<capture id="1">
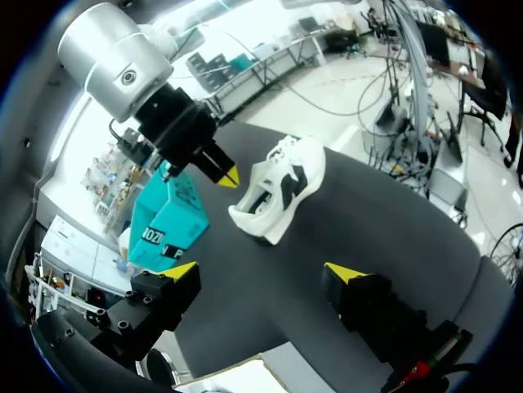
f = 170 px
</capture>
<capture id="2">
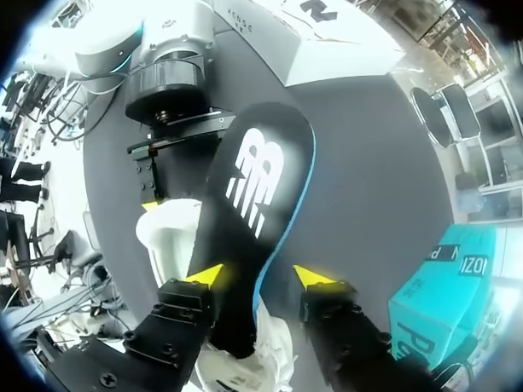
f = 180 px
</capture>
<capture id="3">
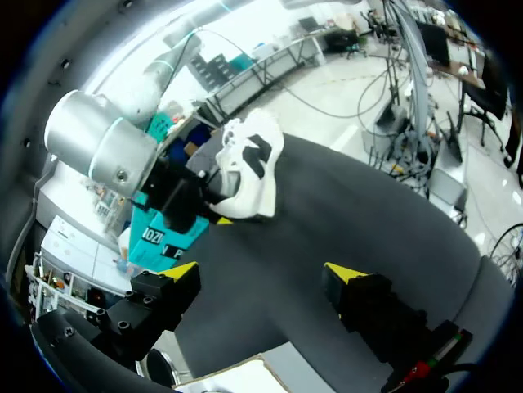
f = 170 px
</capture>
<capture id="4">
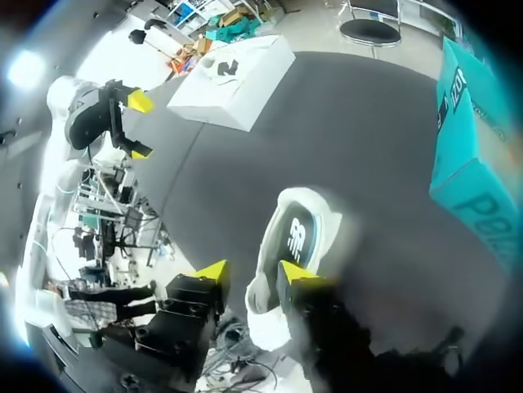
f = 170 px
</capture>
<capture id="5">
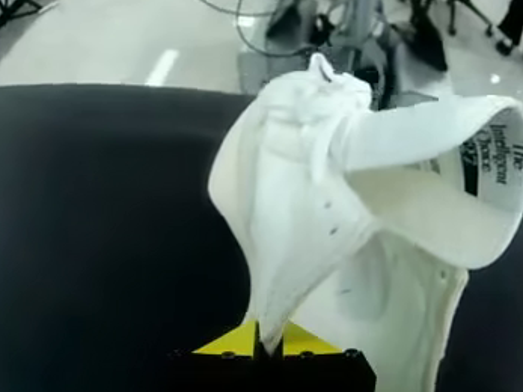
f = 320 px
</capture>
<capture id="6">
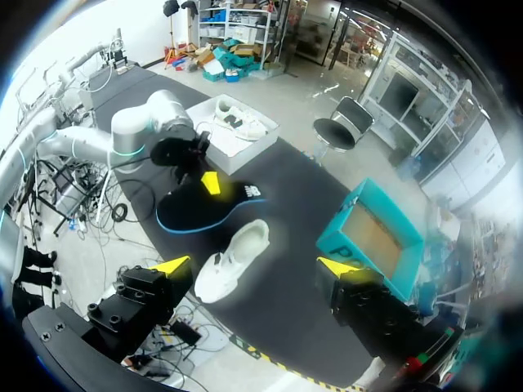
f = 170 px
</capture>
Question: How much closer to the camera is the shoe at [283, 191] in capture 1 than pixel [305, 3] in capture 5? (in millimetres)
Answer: 744 mm

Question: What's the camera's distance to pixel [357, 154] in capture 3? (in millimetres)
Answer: 1270 mm

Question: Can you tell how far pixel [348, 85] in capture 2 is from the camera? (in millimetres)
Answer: 260 mm

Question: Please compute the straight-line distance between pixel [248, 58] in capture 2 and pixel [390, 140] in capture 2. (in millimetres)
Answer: 292 mm

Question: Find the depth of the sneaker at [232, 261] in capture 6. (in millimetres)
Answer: 358 mm

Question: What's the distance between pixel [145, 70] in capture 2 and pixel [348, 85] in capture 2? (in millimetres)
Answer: 321 mm

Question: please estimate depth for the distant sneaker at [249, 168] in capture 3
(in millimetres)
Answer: 318 mm

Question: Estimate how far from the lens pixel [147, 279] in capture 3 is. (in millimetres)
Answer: 64 mm

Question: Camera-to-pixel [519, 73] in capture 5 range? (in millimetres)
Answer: 1429 mm

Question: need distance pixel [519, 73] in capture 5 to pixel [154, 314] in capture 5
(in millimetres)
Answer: 2283 mm

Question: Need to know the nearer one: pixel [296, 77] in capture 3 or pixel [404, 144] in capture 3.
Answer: pixel [404, 144] in capture 3

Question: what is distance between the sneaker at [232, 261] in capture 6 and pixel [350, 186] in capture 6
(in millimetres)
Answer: 1744 mm

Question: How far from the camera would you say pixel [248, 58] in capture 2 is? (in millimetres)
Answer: 249 mm

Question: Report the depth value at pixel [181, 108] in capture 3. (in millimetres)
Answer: 2482 mm

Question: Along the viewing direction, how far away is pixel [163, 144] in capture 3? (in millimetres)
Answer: 2157 mm

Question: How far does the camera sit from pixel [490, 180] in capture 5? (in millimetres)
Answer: 110 mm

